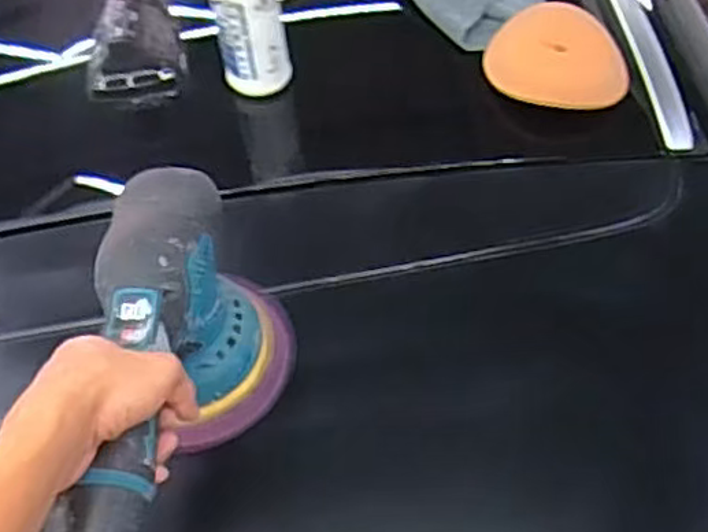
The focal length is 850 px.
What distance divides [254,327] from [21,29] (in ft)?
6.301

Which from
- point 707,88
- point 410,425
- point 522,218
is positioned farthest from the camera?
point 707,88

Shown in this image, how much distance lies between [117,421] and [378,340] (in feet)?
0.750

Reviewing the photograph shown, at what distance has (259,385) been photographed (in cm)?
64.2

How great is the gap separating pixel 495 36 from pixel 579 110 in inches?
4.47

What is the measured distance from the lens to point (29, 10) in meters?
2.279

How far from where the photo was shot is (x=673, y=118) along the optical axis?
0.807 m

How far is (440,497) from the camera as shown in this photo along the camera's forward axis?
591 millimetres

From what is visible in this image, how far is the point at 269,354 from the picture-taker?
646 millimetres

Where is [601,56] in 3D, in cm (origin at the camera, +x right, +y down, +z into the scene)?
(23.5, -19.9, 79.0)

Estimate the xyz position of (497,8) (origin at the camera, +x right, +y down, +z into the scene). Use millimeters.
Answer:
(148, -264, 864)

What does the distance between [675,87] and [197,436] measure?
56.5cm

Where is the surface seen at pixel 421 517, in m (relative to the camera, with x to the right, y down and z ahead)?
(0.047, 0.176, 0.591)

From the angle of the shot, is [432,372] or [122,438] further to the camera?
[432,372]

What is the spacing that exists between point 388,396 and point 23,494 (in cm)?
29.3

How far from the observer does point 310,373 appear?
2.147 feet

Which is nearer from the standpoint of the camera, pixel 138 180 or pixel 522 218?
pixel 138 180

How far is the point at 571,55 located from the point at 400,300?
0.324 metres

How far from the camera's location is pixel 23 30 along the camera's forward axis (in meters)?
2.271

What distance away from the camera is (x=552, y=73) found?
0.800m

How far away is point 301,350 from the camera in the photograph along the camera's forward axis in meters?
0.659

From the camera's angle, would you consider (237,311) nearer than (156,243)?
No

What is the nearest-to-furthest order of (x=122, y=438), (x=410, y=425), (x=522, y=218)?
1. (x=122, y=438)
2. (x=410, y=425)
3. (x=522, y=218)
